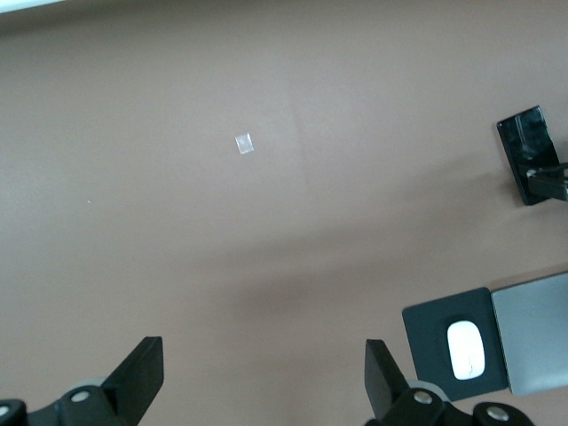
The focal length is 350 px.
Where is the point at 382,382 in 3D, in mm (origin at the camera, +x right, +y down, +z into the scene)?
(34, 59, 121)

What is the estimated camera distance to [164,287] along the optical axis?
623 millimetres

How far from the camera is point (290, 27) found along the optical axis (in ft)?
1.851

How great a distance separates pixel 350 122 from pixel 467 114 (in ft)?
0.654

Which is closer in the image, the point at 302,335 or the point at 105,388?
the point at 105,388

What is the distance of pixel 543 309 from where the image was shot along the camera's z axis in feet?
2.024

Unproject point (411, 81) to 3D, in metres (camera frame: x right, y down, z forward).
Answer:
(0.209, -0.227, 0.573)

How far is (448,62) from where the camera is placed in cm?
56.9

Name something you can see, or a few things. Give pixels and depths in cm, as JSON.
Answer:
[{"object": "mouse", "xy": [466, 349], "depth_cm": 61.8}, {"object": "slab phone", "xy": [530, 153], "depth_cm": 58.2}]

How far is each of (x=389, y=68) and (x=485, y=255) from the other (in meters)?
0.368

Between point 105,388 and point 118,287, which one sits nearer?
point 105,388

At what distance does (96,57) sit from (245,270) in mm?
441

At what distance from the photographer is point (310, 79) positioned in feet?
1.884

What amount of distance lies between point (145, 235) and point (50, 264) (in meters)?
0.186

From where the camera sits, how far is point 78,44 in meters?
0.570

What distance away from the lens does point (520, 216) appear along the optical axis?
601 mm

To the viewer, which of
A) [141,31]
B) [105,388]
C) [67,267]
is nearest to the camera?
[105,388]

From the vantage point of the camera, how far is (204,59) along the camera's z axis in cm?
57.1
